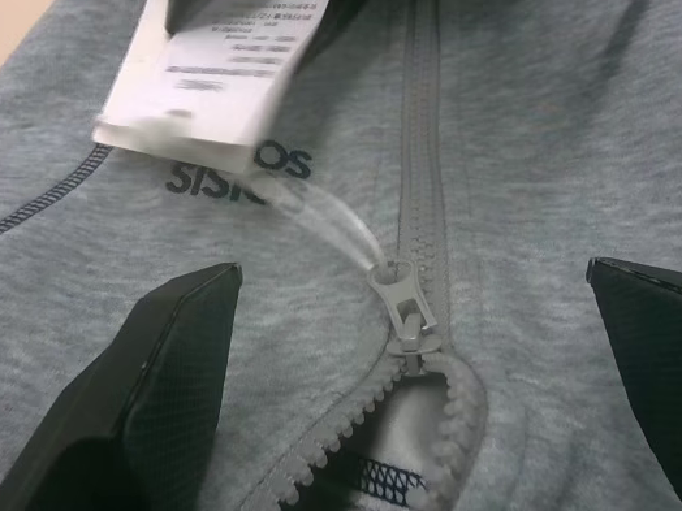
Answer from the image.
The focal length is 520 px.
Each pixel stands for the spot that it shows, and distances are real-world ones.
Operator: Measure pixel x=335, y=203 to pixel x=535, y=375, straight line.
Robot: 0.062 meters.
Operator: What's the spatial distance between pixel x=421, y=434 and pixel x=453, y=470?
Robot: 0.010 meters.
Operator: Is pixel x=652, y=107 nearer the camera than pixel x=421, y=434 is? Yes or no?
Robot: No.
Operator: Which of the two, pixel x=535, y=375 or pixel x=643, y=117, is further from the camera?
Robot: Pixel x=643, y=117.
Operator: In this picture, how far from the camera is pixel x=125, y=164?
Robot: 0.141 meters.
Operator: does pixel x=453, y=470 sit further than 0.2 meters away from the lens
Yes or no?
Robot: No.
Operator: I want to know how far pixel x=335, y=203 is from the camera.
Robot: 0.131 meters.
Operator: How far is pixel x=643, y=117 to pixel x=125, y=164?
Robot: 0.139 meters.
